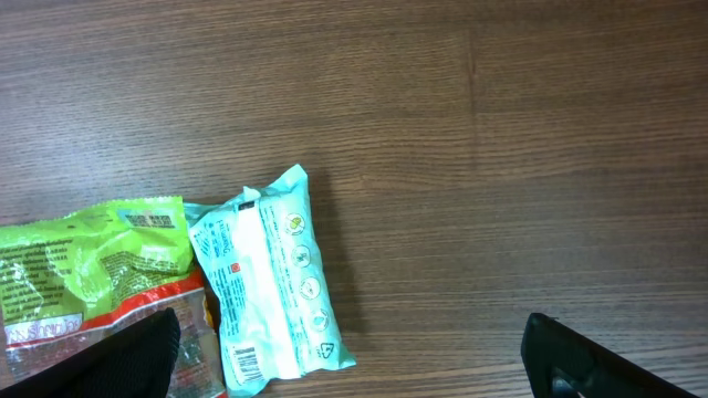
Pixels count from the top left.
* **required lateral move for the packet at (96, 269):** left
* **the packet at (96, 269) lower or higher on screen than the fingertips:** higher
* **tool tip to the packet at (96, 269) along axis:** 11 cm
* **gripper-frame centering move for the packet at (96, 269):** left by 16 cm and down by 6 cm
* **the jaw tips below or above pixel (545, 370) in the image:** above
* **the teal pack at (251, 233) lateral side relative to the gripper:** left
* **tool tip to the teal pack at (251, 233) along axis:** 11 cm
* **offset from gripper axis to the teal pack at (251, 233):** left by 6 cm and down by 3 cm
